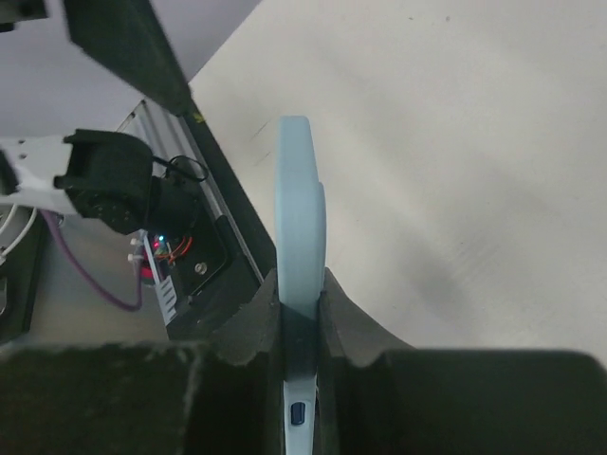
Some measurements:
<question>Looking at this photo, what's the depth of the surface at (61,176)? Roughly is fine. Spell it out.</question>
<answer>Thirteen inches</answer>
<question>Distance from the surface at (87,199) to the surface at (401,191)? Roughly is fine. Spell it out.</question>
<answer>Eleven inches</answer>
<question>Figure out whether the surface at (32,126) or the surface at (87,199) is nearer the camera.</question>
<answer>The surface at (87,199)</answer>
<question>I want to know how far the surface at (395,289) is from the camera. Roughly is fine. Spell it out.</question>
<answer>Twelve inches</answer>
<question>What is the distance between the camera and the surface at (401,191)? Roughly is fine. Spell it out.</question>
<answer>Thirteen inches</answer>
<question>Report the depth value at the surface at (503,106). Roughly is fine. Spell it out.</question>
<answer>Twelve inches</answer>
<question>What distance separates the surface at (356,159) from the camera? Roughly is fine. Spell it out.</question>
<answer>Fourteen inches</answer>
